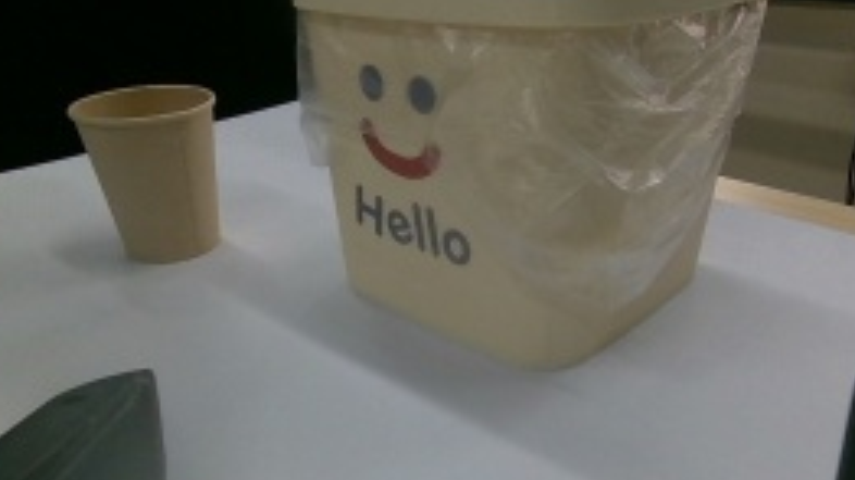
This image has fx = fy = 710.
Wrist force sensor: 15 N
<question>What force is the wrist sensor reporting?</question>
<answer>The wrist sensor is reporting a force of 15 N.</answer>
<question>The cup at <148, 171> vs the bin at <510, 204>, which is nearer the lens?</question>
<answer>bin</answer>
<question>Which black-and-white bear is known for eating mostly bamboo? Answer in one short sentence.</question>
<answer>The giant panda eats mostly bamboo.</answer>
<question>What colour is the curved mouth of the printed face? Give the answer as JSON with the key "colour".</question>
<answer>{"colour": "red"}</answer>
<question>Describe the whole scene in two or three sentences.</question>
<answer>A cream-coloured bin with a smiling face and the word "Hello" printed on it stands on a white surface, with a clear plastic liner hanging over its sides. A plain tan paper cup stands to its left. A dark grey gripper finger pokes in at the lower left, and the background is mostly dark.</answer>
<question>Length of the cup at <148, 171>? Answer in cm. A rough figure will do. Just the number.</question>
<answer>10</answer>
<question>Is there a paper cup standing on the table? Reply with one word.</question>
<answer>Yes</answer>
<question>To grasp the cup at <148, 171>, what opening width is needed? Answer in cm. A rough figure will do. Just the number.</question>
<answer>6</answer>
